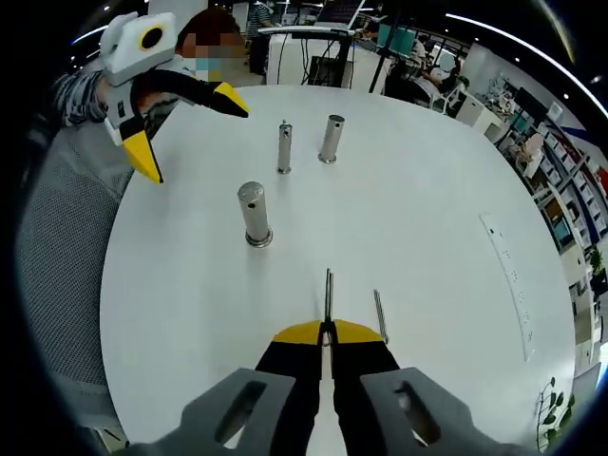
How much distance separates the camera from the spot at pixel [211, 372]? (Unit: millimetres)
About 120 mm

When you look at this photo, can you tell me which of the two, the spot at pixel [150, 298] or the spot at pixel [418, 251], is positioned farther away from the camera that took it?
The spot at pixel [418, 251]

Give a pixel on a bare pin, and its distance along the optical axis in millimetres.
[254, 214], 147 mm

